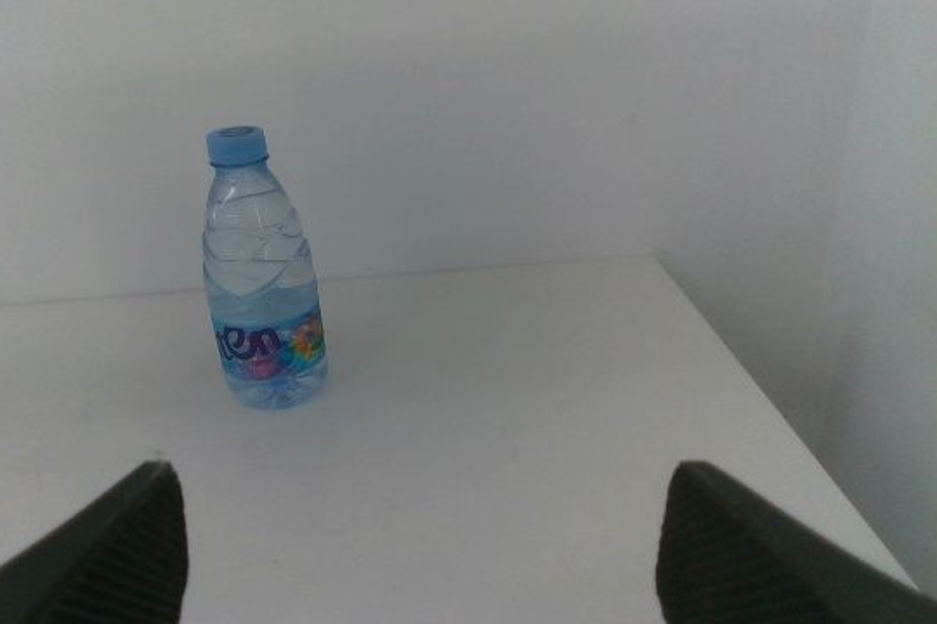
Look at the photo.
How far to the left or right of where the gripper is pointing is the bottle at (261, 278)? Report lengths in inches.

Something like 3.0 in left.

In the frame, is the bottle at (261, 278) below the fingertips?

No.

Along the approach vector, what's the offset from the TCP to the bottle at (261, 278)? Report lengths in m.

Approximately 0.322 m.

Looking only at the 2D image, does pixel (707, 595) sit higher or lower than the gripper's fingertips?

Pixel (707, 595) is lower in the 2D image.

